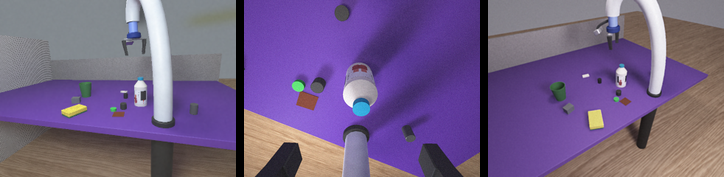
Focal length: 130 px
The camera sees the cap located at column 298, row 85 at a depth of 34.9 cm.
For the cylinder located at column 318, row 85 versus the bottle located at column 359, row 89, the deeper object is the cylinder.
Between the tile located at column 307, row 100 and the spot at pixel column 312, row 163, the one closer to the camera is the tile located at column 307, row 100.
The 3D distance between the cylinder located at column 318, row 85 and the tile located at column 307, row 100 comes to 8.5 cm.
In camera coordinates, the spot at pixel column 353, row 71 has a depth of 29.3 cm.
